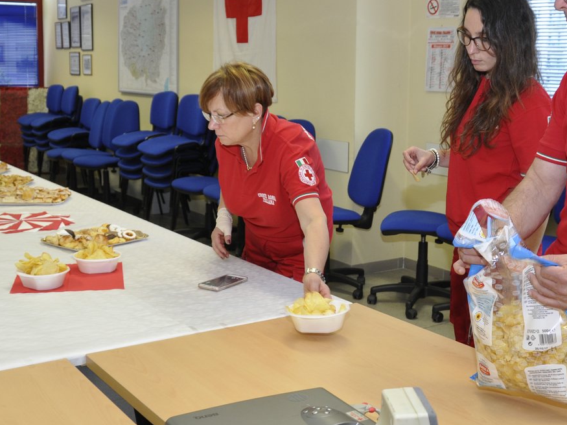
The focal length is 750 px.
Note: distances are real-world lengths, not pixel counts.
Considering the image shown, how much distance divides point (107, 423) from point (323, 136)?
4.21 metres

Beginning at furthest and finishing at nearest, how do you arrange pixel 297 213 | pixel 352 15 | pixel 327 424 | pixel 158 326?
1. pixel 352 15
2. pixel 297 213
3. pixel 158 326
4. pixel 327 424

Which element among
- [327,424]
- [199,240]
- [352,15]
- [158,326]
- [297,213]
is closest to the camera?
[327,424]

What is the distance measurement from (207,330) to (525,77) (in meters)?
1.38

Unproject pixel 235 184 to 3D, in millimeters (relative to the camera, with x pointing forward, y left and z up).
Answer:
(2550, 159, 93)

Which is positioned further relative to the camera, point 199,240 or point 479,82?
point 199,240

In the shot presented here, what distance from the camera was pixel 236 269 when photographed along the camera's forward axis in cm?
247

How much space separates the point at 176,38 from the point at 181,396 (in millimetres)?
6138

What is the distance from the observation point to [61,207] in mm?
3494

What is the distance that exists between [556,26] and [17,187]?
3144 millimetres

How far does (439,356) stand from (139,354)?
679 mm

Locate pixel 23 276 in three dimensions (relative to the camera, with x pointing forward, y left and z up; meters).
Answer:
(2.22, 0.74, -0.18)

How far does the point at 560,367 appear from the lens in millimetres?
1301

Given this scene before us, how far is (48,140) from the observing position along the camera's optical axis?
29.0 feet

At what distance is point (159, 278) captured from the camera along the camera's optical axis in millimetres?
2352

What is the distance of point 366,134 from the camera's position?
16.9 ft

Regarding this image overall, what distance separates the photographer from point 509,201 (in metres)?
1.89

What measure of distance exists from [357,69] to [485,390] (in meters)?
3.77

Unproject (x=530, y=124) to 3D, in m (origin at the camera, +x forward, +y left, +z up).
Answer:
(2.40, -0.80, 0.29)

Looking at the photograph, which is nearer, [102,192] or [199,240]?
[199,240]

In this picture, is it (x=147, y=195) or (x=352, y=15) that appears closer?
(x=352, y=15)

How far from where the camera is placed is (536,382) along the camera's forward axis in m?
1.33

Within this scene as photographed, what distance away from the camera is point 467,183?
261 cm
